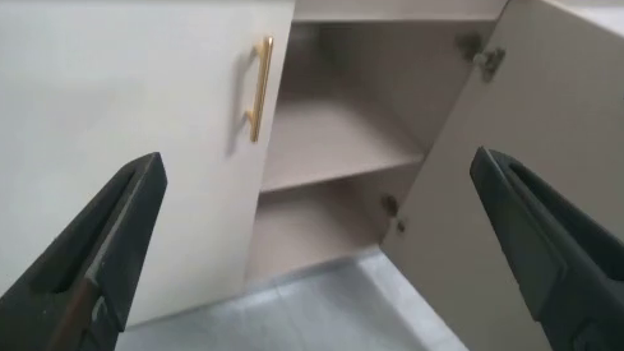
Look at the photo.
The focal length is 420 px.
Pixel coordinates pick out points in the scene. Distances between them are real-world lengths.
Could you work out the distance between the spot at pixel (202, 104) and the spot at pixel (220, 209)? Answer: It's about 0.212 m.
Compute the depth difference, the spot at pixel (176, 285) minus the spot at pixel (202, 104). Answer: About 0.257 m.
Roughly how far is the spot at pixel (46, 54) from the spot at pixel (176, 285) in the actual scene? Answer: It comes to 0.495 m.
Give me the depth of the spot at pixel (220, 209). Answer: 0.648 m.
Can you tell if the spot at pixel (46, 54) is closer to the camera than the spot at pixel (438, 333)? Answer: yes
